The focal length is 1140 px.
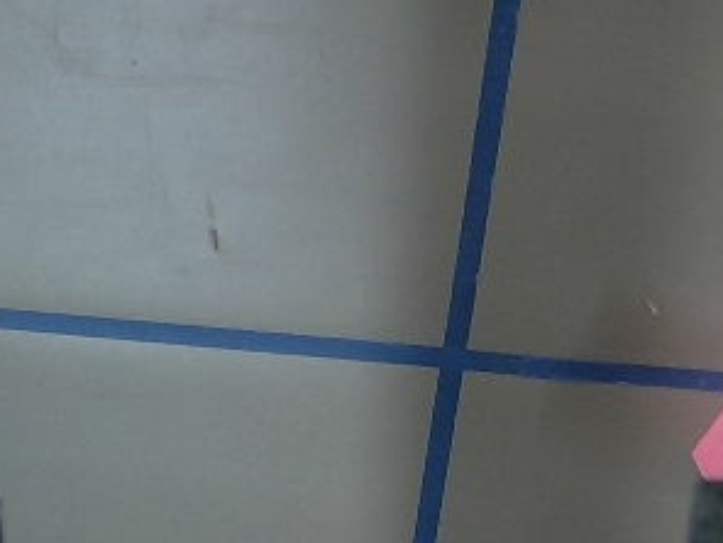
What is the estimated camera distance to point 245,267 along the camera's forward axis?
18.33 inches

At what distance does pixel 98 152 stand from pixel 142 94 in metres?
0.031

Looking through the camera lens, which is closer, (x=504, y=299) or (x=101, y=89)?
(x=101, y=89)

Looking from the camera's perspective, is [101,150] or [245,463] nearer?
[101,150]

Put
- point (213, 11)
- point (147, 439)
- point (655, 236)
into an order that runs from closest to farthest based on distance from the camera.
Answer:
point (213, 11)
point (655, 236)
point (147, 439)

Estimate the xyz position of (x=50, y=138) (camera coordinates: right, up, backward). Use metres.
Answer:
(-0.123, 0.053, -0.441)

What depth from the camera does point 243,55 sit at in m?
0.429

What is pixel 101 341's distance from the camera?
47.9cm

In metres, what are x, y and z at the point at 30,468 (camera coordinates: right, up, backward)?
(-0.148, -0.088, -0.506)

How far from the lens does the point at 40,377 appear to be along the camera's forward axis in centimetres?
48.6

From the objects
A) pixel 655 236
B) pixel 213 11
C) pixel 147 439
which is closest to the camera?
pixel 213 11

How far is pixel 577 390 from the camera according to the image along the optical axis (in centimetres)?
49.0

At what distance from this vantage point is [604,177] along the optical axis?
1.480ft

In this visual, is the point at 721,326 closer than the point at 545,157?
No

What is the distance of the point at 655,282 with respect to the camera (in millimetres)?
470

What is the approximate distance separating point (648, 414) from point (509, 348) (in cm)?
6.7

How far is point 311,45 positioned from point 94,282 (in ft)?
0.442

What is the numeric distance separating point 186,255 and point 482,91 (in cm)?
13.5

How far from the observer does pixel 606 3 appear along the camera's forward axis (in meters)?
0.423

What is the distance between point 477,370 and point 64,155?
19.2cm

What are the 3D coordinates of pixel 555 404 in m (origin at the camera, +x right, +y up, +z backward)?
(0.081, -0.056, -0.493)

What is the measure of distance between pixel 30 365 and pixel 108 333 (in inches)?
1.52

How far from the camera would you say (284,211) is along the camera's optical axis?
17.94 inches
